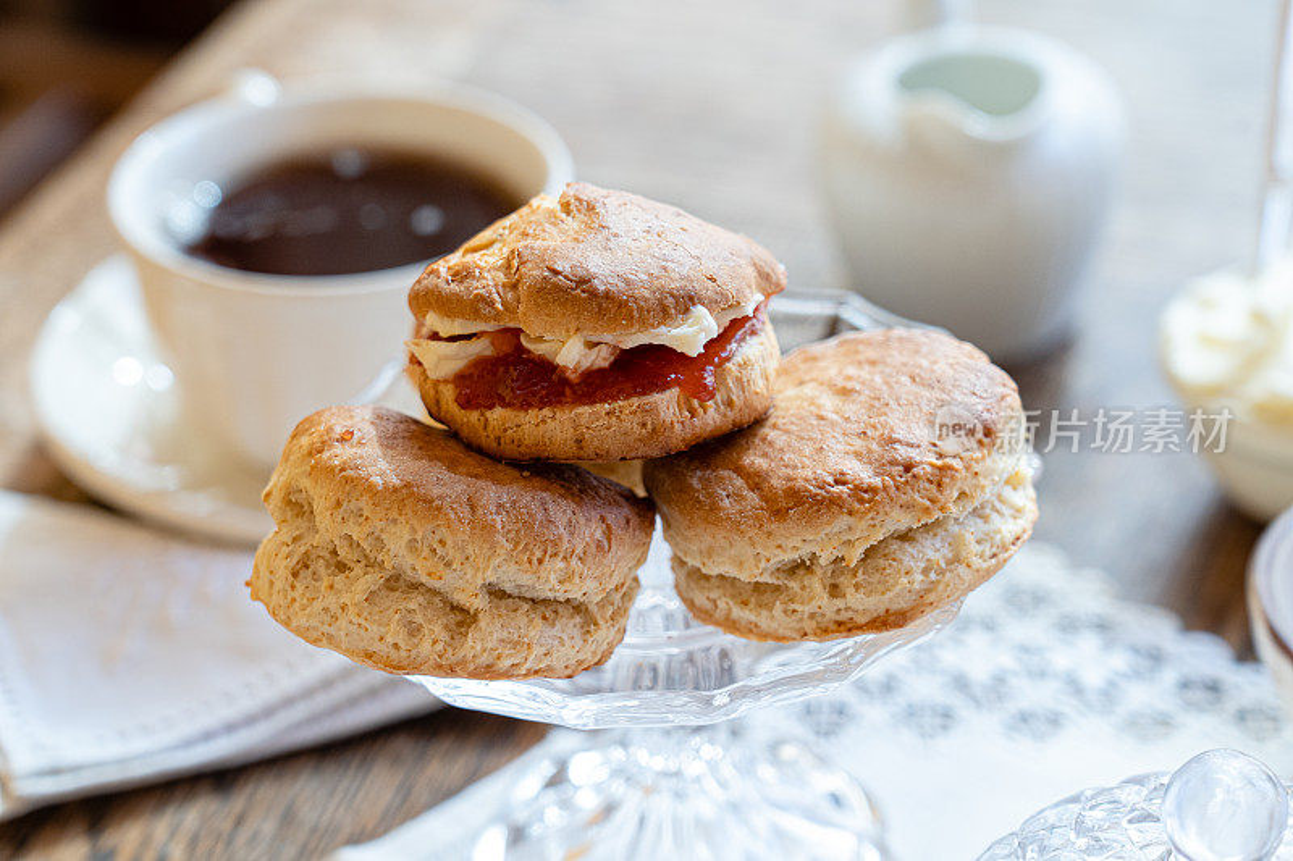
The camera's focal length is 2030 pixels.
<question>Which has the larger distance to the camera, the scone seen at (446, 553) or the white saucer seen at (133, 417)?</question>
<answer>Looks like the white saucer.</answer>
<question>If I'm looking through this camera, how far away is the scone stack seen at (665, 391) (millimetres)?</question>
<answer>Roughly 331mm.</answer>
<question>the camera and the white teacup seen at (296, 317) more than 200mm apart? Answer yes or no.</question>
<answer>yes</answer>
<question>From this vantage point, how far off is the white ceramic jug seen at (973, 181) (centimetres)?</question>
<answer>About 48.2cm from the camera.</answer>
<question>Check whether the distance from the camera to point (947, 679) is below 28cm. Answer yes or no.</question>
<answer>no</answer>
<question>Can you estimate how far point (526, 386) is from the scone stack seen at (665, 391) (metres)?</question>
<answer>About 0.023m.</answer>
